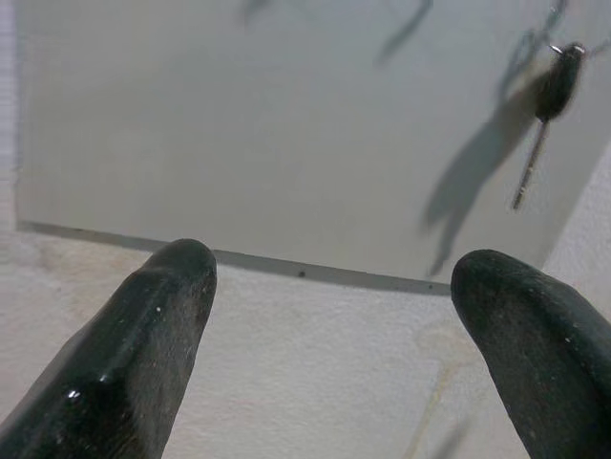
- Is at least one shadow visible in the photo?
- Yes
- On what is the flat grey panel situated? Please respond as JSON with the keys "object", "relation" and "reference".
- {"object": "flat grey panel", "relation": "on", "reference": "white surface"}
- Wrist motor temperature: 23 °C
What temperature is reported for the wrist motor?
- 23 °C
- which one is more distant the surface at 579,266 or the key at 553,86
- the surface at 579,266
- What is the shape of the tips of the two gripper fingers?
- Rounded
- Identify whichever of the surface at 197,258 and the surface at 576,337 lies farther from the camera.
- the surface at 197,258
- I'd like to know the distance between the key at 553,86 and the surface at 576,337. Report lengths in inches.
- 6.7 inches
